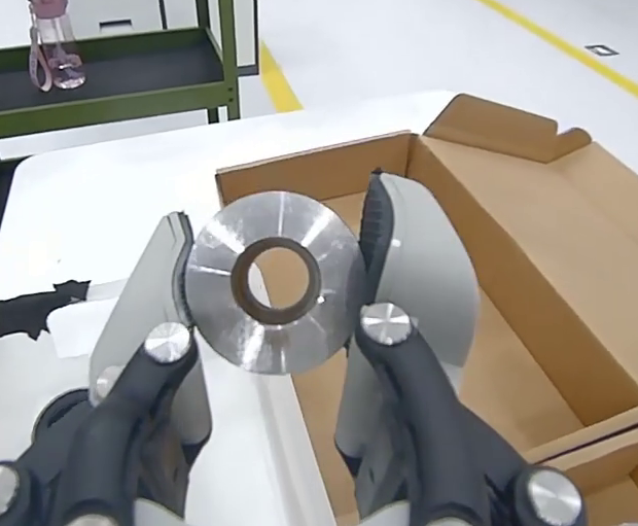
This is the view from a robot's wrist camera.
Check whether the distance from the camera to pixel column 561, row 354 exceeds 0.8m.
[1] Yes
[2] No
2

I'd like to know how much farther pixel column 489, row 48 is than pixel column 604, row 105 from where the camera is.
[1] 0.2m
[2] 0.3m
2

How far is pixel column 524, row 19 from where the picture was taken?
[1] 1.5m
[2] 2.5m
2

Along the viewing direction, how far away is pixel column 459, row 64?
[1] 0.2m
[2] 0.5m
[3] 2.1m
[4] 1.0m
3

